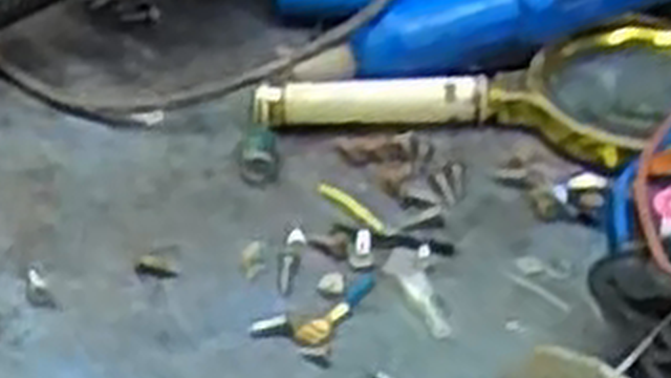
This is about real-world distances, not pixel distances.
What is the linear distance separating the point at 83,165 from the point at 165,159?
2.5 cm

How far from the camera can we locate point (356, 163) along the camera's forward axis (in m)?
0.467

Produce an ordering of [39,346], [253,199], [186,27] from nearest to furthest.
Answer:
[39,346], [253,199], [186,27]

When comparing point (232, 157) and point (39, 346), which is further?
point (232, 157)

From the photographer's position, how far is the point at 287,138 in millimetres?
474

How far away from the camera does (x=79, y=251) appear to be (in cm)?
43.9

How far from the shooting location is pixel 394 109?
0.475m

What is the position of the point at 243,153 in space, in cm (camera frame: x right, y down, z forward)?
(-2.7, -1.1, 45.8)

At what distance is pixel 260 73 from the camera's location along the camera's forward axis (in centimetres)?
47.5

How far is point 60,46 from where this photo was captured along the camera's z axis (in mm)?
520

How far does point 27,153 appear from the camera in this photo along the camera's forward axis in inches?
18.60

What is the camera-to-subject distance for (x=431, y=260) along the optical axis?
1.407 feet

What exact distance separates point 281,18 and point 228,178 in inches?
3.24

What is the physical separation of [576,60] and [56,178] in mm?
166

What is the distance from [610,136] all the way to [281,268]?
10.8cm

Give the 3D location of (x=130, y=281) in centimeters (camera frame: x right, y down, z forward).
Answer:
(-5.7, 2.6, 42.8)

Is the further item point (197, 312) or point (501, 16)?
point (501, 16)

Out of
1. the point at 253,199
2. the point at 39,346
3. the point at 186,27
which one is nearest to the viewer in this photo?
the point at 39,346

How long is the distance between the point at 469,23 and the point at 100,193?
0.125 metres

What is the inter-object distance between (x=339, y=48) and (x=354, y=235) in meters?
0.075

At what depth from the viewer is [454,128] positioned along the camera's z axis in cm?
47.3

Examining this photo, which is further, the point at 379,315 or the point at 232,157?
the point at 232,157

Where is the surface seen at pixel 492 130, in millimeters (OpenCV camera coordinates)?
(47, -18, 473)
